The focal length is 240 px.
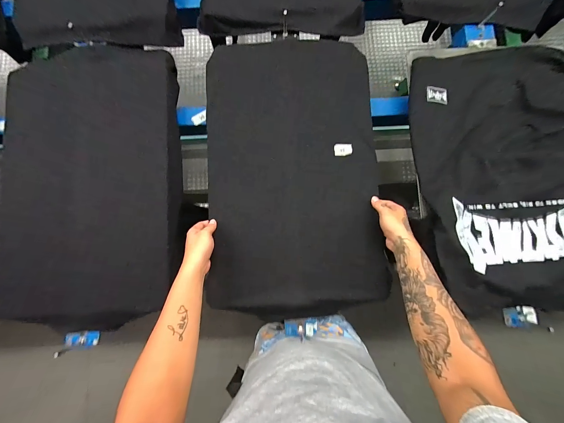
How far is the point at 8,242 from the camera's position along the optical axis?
56.0cm

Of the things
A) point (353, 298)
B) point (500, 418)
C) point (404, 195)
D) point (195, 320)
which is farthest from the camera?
point (404, 195)

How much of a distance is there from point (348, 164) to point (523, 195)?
0.406 metres

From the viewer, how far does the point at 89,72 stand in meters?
0.568

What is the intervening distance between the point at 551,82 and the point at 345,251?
2.017 ft

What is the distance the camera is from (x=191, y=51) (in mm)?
1537

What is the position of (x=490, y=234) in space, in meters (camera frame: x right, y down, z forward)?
(0.473, 0.052, 0.542)

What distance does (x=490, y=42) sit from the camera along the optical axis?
0.620m

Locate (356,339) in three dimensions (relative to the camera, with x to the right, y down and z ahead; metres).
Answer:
(0.181, 0.309, 0.578)

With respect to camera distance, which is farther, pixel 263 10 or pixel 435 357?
pixel 263 10

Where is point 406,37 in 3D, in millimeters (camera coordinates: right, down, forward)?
(810, -1131, 1552)

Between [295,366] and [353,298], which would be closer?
[295,366]

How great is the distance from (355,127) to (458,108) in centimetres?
24.9

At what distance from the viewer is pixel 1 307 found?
1.755 feet

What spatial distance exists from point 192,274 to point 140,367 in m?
0.153

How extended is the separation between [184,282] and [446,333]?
0.446 metres

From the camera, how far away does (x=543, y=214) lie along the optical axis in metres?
0.558

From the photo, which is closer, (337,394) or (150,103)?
(337,394)

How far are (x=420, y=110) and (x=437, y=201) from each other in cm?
23.0

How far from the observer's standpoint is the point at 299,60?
0.631m

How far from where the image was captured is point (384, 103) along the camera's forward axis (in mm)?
694

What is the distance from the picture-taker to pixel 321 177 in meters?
0.590

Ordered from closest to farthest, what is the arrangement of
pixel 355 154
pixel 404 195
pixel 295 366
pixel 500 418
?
pixel 500 418
pixel 295 366
pixel 355 154
pixel 404 195
